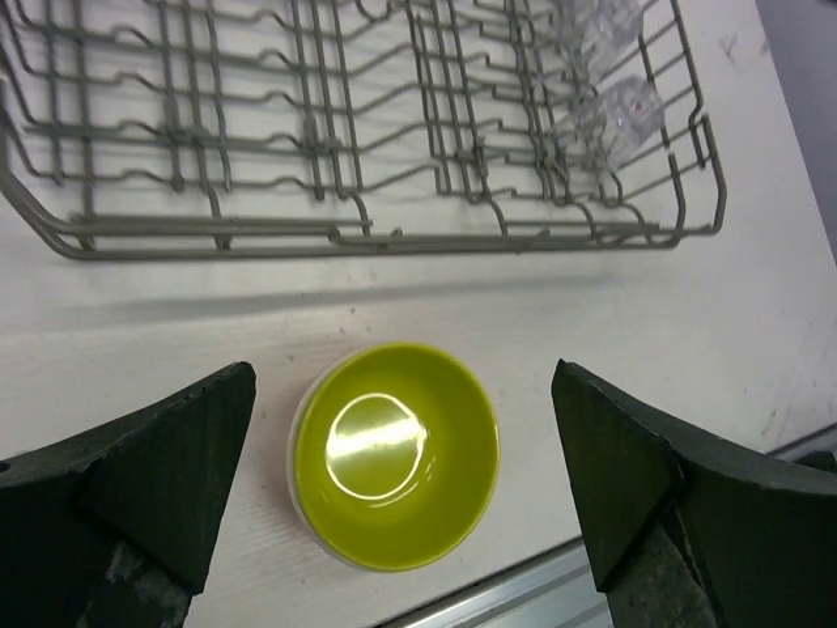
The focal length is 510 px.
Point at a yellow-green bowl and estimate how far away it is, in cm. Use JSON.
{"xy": [394, 445], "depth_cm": 30.9}
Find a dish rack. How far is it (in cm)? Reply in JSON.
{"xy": [185, 130], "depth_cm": 29.8}
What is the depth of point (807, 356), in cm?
54.7
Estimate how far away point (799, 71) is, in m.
0.662
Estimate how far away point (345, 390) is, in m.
0.288
